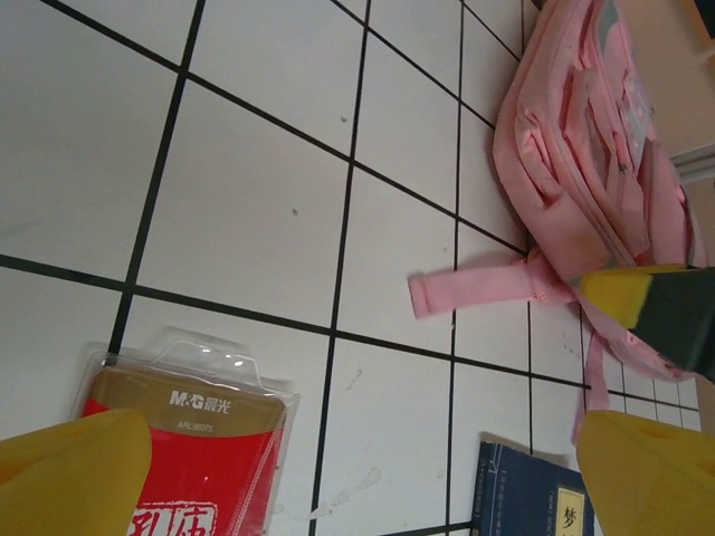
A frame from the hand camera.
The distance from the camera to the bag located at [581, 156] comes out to 35.5 centimetres.
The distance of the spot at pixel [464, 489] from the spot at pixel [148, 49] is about 29.4 centimetres.
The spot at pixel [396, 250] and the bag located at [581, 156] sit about 19.6 centimetres from each other.
